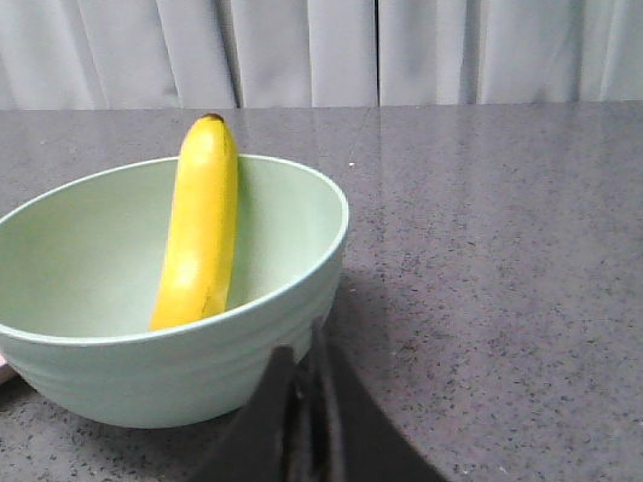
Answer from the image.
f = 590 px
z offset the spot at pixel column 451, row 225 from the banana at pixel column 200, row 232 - 14.7 centimetres
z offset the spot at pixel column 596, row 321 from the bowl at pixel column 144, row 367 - 12.9 centimetres
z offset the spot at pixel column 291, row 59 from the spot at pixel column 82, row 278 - 41.3 centimetres
